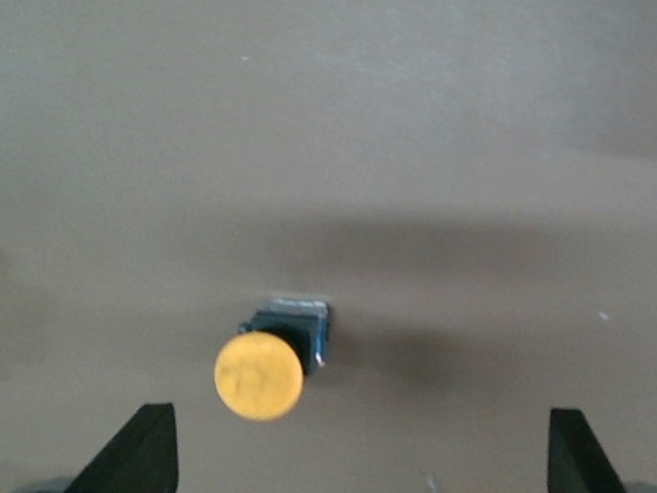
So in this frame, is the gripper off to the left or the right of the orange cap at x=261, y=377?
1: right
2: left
1: right
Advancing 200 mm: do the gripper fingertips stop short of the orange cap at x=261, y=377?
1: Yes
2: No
2: No
